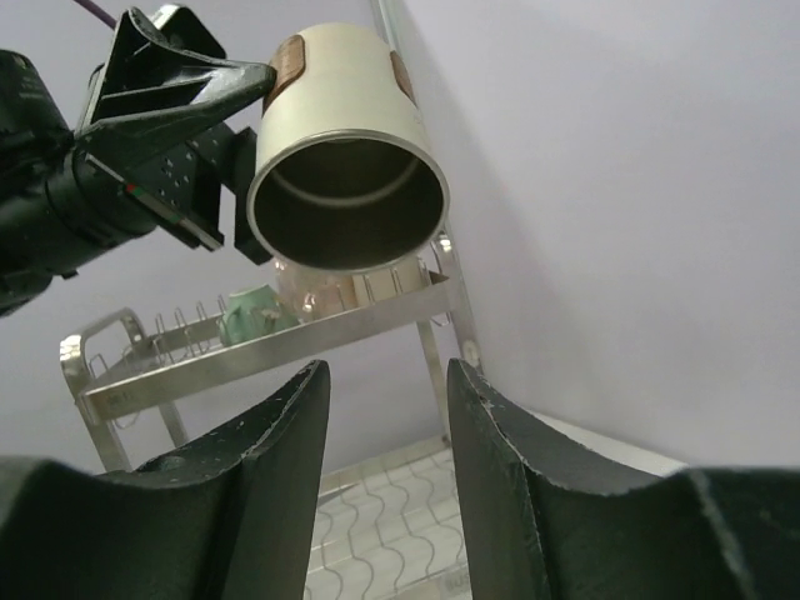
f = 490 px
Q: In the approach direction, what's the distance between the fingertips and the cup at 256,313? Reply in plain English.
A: For the fingertips to be even with the cup at 256,313, the arm must advance 267 millimetres.
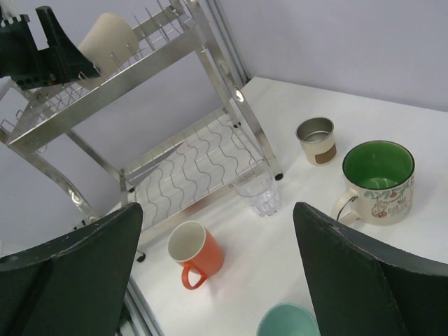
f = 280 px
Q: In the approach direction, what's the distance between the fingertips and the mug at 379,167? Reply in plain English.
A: For the fingertips to be even with the mug at 379,167, the arm must advance 235 millimetres.
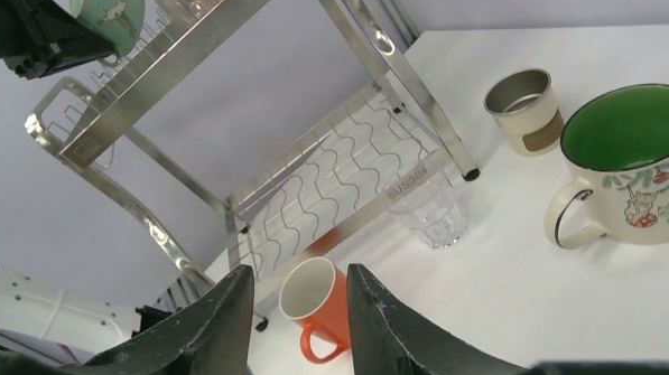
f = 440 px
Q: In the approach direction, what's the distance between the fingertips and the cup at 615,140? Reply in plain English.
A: For the fingertips to be even with the cup at 615,140, the arm must advance 249 millimetres.
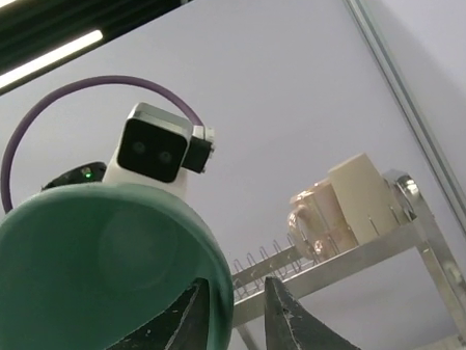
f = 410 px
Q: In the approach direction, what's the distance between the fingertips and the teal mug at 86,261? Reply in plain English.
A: For the fingertips to be even with the teal mug at 86,261, the arm must advance 25 millimetres.
